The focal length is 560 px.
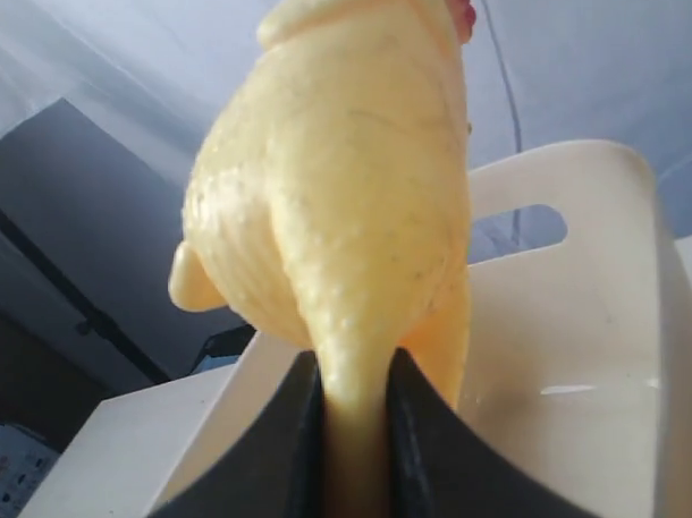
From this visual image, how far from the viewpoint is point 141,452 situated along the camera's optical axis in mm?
608

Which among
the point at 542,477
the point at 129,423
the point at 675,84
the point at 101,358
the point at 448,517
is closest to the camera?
the point at 448,517

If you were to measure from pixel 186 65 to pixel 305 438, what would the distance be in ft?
1.95

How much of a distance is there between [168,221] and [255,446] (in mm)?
942

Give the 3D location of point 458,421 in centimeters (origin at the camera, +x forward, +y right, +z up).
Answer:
(8.8, 1.7, -2.5)

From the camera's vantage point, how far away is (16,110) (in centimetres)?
78.8

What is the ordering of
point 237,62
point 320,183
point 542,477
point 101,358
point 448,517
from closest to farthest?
point 448,517, point 320,183, point 542,477, point 237,62, point 101,358

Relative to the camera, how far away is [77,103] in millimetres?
743

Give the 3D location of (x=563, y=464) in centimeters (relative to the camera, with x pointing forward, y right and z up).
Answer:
(30.0, 11.4, -10.8)

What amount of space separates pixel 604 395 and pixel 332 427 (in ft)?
0.87

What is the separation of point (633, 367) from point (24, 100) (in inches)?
31.52

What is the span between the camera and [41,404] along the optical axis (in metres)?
1.65

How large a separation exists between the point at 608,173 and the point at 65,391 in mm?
1820

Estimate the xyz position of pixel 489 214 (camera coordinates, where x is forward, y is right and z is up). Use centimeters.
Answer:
(28.6, 7.4, 2.3)

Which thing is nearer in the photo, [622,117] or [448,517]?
[448,517]

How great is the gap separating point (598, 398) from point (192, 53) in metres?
0.50

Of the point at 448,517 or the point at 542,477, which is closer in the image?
the point at 448,517

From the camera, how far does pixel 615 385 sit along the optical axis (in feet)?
1.02

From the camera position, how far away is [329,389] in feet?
0.32

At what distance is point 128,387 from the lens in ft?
5.81

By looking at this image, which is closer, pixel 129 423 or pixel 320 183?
pixel 320 183

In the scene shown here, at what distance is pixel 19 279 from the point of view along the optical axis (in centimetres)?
150.8

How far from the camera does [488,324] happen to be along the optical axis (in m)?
0.34
